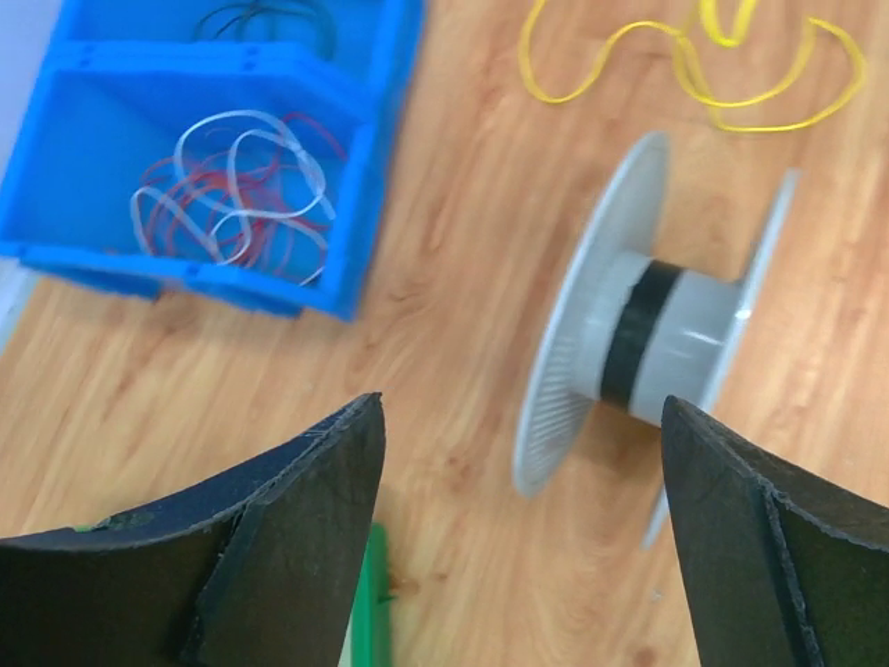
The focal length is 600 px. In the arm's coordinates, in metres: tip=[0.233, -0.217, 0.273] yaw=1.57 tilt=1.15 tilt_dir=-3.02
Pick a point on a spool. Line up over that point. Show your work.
Spool: pixel (649, 320)
Where the gripper would land: (618, 460)
Error right in the image ≈ 0.028 m
Error up in the image ≈ 0.058 m
Image right, in the arm's axes = (cos(yaw), sin(yaw)) = (cos(1.57), sin(1.57)) = (0.001, 1.000)
Image up, in the arm's axes = (-sin(yaw), cos(yaw)) = (-1.000, 0.001)
Move = error right · image right + error up · image up = 0.028 · (0.001, 1.000) + 0.058 · (-1.000, 0.001) = (-0.058, 0.028) m
Goal = tip + move = (0.233, -0.217) + (-0.058, 0.028) = (0.175, -0.189) m
Distance to move = √((-0.058)² + 0.028²) = 0.064 m
Lined up before the move (within 0.02 m)? 0.064 ≥ 0.02, so no
